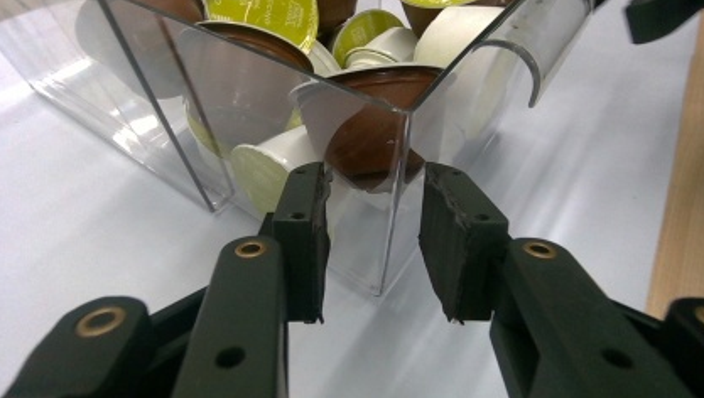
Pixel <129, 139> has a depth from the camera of 7.7 inches.
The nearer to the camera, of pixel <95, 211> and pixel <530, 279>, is pixel <530, 279>.
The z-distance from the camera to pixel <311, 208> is 3.1 inches.
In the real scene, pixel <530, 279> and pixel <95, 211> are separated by 8.2 inches, point to point.
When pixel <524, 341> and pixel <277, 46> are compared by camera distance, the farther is pixel <277, 46>.
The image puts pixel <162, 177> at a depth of 8.0 inches.
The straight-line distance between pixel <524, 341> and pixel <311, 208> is 2.0 inches.
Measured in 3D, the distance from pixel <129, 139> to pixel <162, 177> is 1.0 inches.
